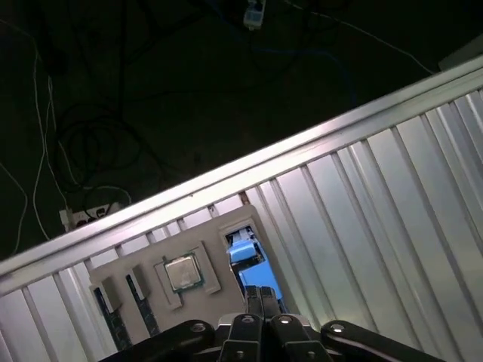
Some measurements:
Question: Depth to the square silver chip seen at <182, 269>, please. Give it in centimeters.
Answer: 33.0 centimeters

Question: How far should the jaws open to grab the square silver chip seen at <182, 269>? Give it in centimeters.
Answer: 3.4 centimeters

